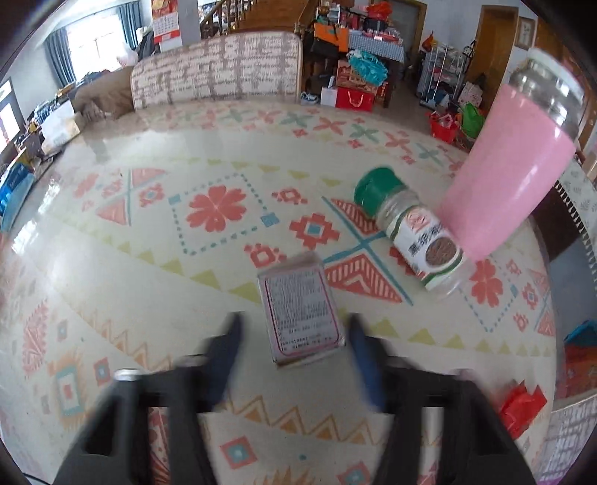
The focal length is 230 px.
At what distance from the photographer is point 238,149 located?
0.23 m

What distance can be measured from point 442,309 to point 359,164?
164 millimetres

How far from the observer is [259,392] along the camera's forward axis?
0.12m

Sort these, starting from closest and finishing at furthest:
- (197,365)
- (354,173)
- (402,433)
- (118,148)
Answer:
(402,433) → (197,365) → (354,173) → (118,148)

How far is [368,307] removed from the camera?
144 mm

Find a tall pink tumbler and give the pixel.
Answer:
(511,164)

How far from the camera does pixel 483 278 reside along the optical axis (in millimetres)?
154

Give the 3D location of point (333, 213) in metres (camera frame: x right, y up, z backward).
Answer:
(0.032, 0.036, -0.184)

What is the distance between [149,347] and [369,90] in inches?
93.92

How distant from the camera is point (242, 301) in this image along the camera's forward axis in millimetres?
145

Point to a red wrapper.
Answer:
(522, 407)

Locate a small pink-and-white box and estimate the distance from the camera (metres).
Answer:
(302, 317), 0.104 metres

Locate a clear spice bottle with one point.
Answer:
[407, 228]

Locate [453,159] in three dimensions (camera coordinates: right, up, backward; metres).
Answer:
(0.231, 0.142, -0.250)

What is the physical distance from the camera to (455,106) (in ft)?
6.72

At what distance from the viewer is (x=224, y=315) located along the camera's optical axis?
0.14m

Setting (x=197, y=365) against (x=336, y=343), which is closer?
(x=197, y=365)

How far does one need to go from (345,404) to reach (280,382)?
41mm

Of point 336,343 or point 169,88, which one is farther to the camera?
point 169,88

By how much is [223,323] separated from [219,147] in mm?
205

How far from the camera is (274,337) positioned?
0.10 metres
